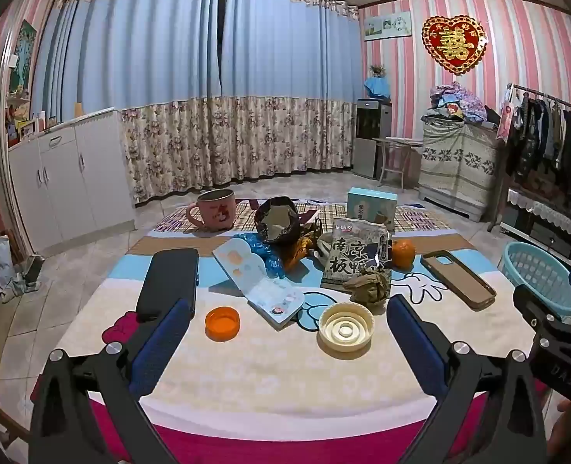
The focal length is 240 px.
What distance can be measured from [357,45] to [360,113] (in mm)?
1102

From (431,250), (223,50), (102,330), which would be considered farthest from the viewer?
(223,50)

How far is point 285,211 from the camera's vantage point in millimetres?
371

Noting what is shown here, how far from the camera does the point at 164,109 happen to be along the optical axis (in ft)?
6.00

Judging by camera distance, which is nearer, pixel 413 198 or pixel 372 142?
pixel 413 198

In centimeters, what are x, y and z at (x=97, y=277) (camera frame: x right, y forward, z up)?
(-106.7, 103.0, -25.8)

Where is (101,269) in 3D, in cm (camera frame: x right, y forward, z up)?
(-108.9, 109.8, -22.3)

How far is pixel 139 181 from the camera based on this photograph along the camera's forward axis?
1931mm

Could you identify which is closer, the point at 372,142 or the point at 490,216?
the point at 490,216

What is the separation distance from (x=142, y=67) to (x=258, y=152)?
62.37 inches

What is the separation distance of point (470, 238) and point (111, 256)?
8.331ft

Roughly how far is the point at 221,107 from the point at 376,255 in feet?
7.53

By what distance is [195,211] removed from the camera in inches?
21.27

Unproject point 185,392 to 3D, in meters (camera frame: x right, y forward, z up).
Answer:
(-0.093, 0.173, -0.149)

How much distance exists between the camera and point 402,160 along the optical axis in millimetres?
2535

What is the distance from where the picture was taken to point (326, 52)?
2.34 meters

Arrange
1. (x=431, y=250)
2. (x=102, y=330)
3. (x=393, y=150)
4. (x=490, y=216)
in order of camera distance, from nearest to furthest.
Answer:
(x=102, y=330), (x=431, y=250), (x=490, y=216), (x=393, y=150)

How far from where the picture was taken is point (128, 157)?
1.77 m

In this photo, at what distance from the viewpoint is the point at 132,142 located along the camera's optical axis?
1.75 metres

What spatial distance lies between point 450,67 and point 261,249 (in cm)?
294.9

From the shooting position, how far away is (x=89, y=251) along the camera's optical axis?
4.170ft

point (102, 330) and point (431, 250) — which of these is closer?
point (102, 330)

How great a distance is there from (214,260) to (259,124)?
2372 millimetres
